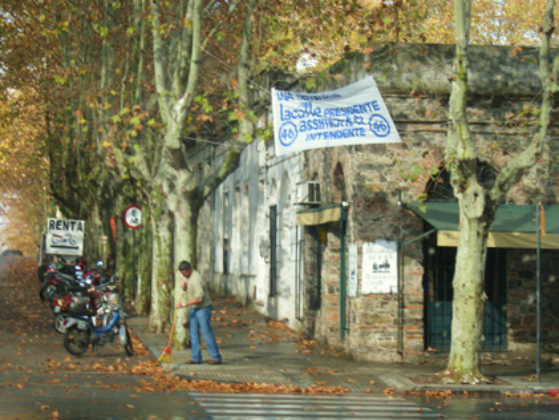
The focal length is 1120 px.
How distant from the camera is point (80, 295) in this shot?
24143 millimetres

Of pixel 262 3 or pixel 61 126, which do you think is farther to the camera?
pixel 61 126

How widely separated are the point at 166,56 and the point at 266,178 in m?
6.25

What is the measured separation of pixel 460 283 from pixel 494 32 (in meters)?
35.9

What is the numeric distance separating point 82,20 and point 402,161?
12.1 meters

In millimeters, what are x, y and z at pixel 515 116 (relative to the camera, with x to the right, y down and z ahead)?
(4275, -1693, 20346)

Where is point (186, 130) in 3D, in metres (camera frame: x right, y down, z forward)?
(-1.81, -1.54, 21.83)

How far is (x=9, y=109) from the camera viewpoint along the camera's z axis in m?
53.6

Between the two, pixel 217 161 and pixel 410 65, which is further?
pixel 217 161

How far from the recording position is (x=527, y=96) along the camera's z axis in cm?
2156

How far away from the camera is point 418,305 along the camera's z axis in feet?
69.7

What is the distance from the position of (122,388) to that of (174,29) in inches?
377

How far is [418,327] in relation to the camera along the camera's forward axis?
2124 cm

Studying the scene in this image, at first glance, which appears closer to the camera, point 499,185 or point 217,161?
point 499,185

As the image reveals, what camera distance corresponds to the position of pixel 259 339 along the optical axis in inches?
982

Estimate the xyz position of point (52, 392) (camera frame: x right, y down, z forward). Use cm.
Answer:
(-308, 247, 1513)

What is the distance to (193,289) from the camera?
64.1 feet

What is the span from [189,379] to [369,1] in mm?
35620

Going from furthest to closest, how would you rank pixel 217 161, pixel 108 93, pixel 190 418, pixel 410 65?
pixel 217 161 > pixel 108 93 > pixel 410 65 > pixel 190 418

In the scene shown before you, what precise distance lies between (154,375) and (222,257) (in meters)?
21.8

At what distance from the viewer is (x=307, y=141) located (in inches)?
743

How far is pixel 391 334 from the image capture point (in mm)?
21122

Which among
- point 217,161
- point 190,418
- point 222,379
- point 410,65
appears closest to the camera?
point 190,418
